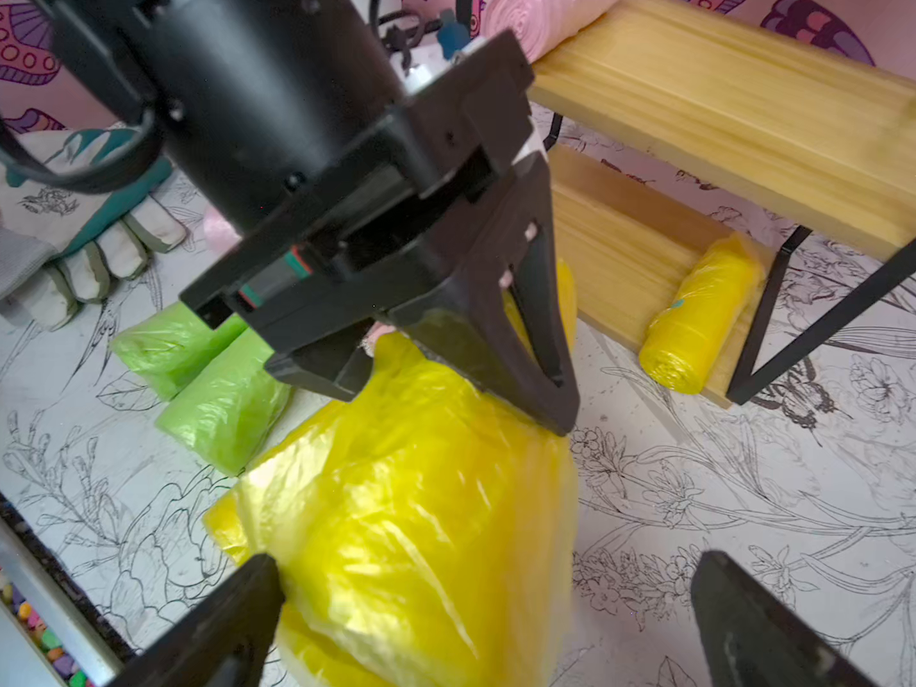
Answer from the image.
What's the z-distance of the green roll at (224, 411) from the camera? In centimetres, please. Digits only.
28.2

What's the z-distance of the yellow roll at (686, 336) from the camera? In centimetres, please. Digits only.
33.5

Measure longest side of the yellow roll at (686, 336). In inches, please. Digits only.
5.8

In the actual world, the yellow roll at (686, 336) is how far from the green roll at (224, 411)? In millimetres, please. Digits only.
333

